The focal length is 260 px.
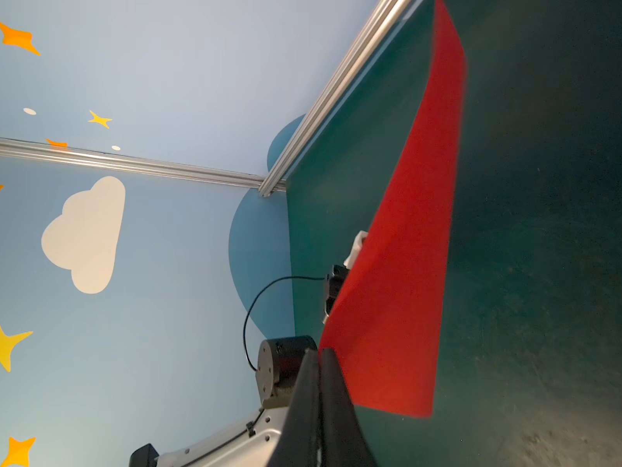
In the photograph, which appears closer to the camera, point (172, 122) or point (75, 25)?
point (75, 25)

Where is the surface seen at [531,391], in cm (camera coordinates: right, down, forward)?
(23.2, 15.5, 28.2)

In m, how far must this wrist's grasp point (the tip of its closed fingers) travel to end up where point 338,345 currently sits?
0.02

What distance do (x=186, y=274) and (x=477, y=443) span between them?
2.453 feet

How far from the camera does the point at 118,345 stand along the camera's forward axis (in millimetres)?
690

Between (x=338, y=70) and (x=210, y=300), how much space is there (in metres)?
0.68

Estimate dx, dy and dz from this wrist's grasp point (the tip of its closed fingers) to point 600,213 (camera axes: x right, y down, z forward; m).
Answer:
(0.264, -0.062, 0.136)

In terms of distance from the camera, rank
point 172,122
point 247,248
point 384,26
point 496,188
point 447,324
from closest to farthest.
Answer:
1. point 496,188
2. point 447,324
3. point 384,26
4. point 172,122
5. point 247,248

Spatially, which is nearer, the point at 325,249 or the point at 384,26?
the point at 384,26

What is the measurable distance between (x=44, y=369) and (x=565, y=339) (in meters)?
0.95

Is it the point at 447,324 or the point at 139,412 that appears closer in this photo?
the point at 447,324

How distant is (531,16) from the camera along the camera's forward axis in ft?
0.92

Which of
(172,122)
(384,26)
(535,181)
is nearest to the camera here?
(535,181)

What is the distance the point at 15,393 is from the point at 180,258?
410mm

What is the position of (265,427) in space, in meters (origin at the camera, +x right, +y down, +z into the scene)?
(-0.053, 0.212, 0.322)

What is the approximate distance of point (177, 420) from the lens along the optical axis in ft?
2.32

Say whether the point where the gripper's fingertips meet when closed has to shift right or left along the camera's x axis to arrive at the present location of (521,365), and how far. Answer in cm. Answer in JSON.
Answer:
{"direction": "right", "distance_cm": 22.9}

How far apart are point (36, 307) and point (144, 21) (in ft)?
2.15

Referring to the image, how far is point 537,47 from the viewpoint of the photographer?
0.904 feet

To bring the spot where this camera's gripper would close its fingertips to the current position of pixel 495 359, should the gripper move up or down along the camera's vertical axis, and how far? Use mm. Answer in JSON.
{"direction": "down", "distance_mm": 93}

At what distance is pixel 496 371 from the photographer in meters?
0.31

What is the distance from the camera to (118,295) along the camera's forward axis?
2.337 feet

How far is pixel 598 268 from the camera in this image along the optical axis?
0.24 m

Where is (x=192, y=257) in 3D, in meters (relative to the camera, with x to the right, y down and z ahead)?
(-0.363, 0.064, 0.812)

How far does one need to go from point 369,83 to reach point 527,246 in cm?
41.8

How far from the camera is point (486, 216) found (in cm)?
32.4

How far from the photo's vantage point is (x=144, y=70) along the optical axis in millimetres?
504
